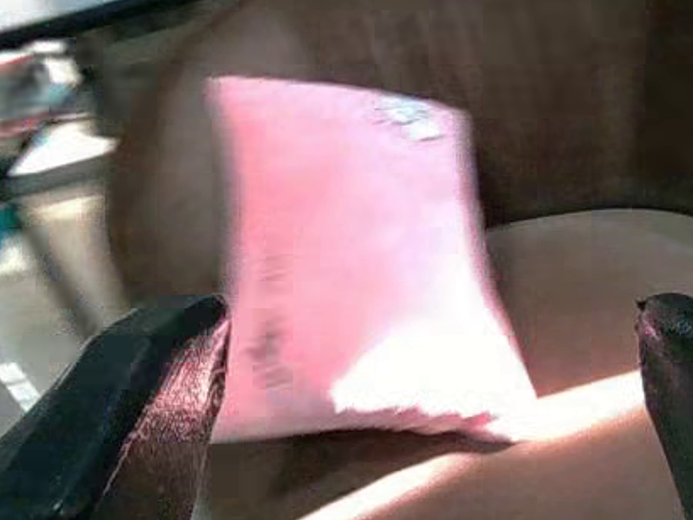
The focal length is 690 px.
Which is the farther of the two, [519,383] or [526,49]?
[526,49]

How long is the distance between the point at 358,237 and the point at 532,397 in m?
0.210

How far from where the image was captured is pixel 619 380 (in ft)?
1.984

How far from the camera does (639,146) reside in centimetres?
81.7

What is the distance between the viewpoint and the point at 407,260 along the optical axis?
583mm

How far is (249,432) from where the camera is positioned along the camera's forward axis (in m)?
0.549

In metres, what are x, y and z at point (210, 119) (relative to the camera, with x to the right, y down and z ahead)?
(-0.142, -0.147, 0.733)

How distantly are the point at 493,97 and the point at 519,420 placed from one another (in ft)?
1.373

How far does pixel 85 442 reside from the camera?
6.4 centimetres

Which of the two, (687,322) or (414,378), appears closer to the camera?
(687,322)

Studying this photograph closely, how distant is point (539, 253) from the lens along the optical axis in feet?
2.643

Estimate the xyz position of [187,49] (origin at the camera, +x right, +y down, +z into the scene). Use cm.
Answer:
(-18.1, -23.8, 79.3)

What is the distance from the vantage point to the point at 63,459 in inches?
2.49

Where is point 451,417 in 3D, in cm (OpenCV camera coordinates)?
(8.5, 12.8, 55.9)

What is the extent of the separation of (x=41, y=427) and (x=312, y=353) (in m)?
0.476

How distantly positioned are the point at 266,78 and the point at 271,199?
0.220m

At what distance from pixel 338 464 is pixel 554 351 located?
0.756 ft

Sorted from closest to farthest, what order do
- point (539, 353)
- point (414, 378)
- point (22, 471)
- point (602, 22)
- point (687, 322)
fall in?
1. point (22, 471)
2. point (687, 322)
3. point (414, 378)
4. point (539, 353)
5. point (602, 22)

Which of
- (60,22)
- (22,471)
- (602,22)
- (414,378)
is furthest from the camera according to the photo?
(60,22)

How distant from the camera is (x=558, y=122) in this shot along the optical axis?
2.713 ft

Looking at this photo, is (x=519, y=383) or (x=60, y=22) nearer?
(x=519, y=383)

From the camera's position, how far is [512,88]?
0.825m

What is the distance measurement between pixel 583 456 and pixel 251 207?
1.180ft
